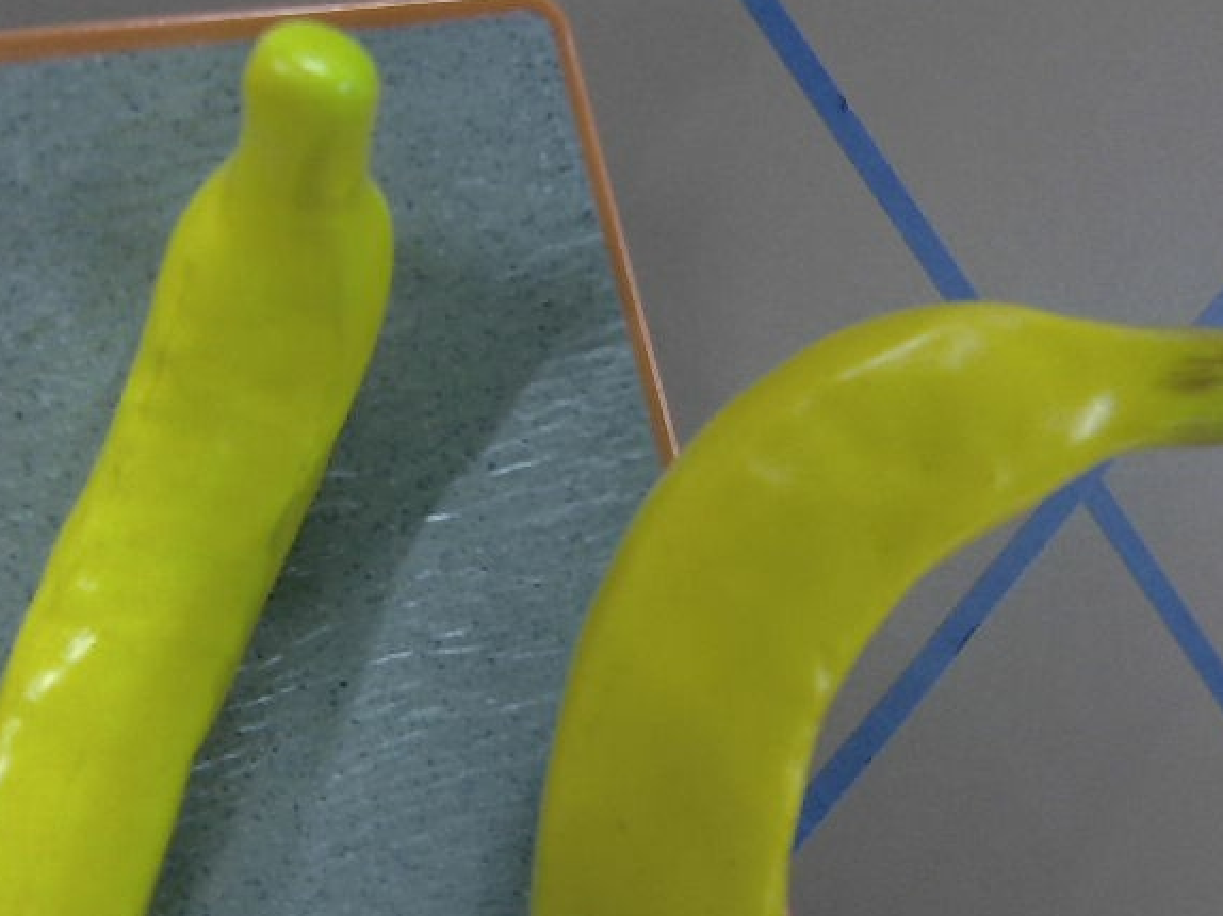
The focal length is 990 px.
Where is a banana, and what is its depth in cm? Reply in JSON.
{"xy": [45, 848], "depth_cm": 14.9}
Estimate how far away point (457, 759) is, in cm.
19.2
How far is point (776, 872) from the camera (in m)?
0.133
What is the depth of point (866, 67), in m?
0.278
